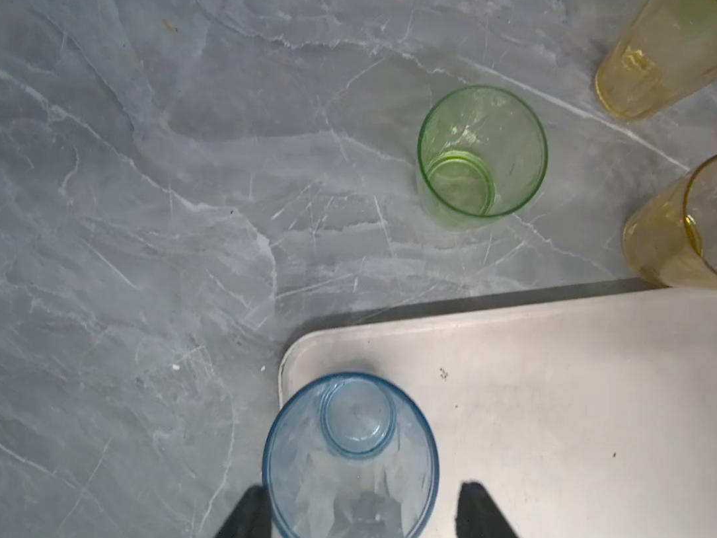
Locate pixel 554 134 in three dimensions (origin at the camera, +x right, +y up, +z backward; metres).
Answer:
(0.169, 0.109, -0.376)

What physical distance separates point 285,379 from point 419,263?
0.451 feet

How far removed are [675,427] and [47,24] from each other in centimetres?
62.0

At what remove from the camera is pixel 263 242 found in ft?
1.225

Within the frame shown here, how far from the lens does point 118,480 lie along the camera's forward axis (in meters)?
0.356

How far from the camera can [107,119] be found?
391 millimetres

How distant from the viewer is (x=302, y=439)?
0.216m

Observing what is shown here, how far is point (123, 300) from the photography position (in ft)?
1.220

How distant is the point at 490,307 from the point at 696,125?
9.25 inches

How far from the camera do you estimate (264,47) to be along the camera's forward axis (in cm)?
39.4

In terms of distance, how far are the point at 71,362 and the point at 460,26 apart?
0.423 m

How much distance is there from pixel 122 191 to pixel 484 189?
0.307m

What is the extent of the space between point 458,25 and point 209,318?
1.052 ft

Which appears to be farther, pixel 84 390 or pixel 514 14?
pixel 514 14

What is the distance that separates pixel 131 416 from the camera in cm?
36.1

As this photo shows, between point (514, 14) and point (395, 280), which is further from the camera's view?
point (514, 14)

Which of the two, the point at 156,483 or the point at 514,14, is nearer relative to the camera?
the point at 156,483

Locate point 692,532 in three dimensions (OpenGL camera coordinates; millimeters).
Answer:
(251, -184, -332)

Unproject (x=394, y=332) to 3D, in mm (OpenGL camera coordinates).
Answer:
(29, -47, -357)

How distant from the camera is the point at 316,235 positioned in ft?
1.222

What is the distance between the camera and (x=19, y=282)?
1.234ft
